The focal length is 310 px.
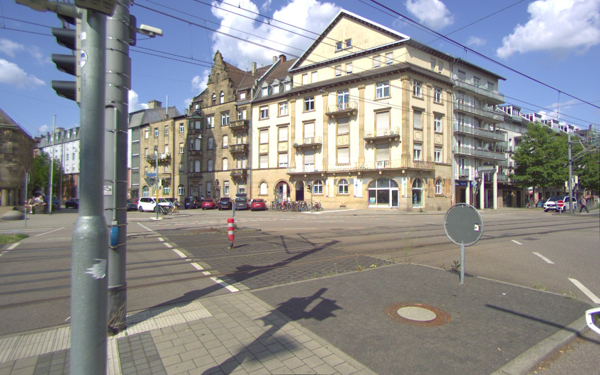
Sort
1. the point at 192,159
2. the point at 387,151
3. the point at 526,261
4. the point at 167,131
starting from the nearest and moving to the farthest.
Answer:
1. the point at 526,261
2. the point at 387,151
3. the point at 192,159
4. the point at 167,131

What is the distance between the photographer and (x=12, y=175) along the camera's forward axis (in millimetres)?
24582

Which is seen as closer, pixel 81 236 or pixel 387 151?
pixel 81 236

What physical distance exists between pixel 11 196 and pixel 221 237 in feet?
81.8

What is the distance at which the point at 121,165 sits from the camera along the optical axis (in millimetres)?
3284

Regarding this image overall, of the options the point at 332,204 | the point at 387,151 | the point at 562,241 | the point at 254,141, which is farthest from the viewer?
the point at 254,141

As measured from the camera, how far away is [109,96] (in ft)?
10.5

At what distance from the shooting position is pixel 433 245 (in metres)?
9.06

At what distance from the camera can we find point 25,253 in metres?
7.63

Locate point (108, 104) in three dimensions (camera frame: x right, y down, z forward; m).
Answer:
(-1.99, -0.84, 3.17)

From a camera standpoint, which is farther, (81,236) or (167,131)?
(167,131)

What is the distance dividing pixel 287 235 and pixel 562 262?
773 cm

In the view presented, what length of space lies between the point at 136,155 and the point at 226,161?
87.6 ft

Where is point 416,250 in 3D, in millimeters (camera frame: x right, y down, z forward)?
(3059, 1557, 8244)

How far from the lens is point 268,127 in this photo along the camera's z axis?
4495 centimetres

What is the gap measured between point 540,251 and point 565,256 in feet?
2.09

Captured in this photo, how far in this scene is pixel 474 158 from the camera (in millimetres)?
43105

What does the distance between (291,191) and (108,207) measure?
39.4m

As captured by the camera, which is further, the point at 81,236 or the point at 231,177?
the point at 231,177

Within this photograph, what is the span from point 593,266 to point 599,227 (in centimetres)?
1065

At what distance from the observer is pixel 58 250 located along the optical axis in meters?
7.96

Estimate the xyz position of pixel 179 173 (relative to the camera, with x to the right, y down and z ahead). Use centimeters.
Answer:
(-2212, -275, 5563)

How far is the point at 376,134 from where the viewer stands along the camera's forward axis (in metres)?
36.1
